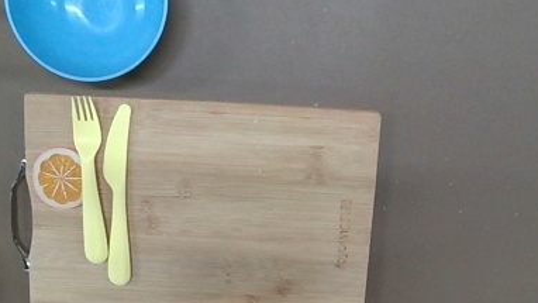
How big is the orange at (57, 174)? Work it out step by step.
Actual span ≈ 5.6 cm
Endpoints: (57, 148), (57, 207)
Span in the image = 207 − 148 = 59 px
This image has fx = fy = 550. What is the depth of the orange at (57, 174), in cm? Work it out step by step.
Distance = focal length × actual span / span in the image = 550 × 5.6 / 59 = 52.2 cm
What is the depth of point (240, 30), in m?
0.497
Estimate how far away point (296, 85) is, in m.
0.505
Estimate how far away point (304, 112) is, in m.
0.499
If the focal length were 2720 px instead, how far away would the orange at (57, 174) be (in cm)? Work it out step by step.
Distance = focal length × actual span / span in the image = 2720 × 5.6 / 59 = 258.2 cm
